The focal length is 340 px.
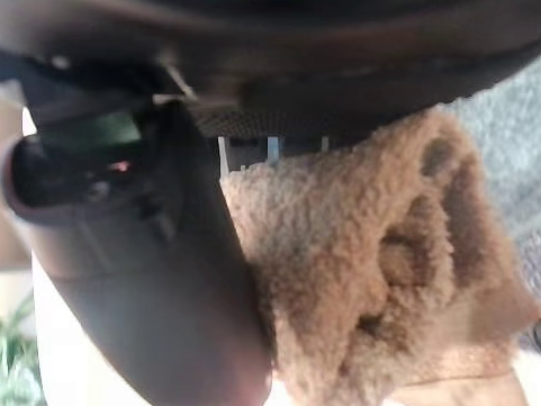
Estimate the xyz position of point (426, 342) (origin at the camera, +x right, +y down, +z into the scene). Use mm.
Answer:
(38, 34, 81)

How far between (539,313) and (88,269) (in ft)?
0.397

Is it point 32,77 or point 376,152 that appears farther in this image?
point 376,152

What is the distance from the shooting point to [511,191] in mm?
437

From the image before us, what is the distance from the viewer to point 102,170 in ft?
0.178

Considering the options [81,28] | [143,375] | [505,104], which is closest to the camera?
[81,28]

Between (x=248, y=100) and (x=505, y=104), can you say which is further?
(x=505, y=104)

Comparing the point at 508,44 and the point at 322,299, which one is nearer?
the point at 508,44

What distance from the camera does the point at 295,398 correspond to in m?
0.081

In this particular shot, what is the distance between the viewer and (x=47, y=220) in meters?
0.052

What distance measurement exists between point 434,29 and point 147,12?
0.127 ft

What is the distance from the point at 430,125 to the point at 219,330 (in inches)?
2.42

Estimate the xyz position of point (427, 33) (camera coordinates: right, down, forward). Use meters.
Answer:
(0.022, -0.024, 0.050)

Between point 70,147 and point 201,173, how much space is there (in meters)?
0.021

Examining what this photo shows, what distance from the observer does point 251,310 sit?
0.251 feet

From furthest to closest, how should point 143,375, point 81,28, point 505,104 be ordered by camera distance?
point 505,104, point 143,375, point 81,28

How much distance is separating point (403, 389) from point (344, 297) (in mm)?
48

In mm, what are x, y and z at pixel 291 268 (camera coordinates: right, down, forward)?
(5, 15, 79)

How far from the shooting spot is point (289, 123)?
2.87 inches

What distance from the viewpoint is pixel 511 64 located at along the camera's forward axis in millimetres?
59

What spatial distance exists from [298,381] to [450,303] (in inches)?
1.73

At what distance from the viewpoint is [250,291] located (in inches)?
3.03

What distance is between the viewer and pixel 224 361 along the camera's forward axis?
0.073 meters
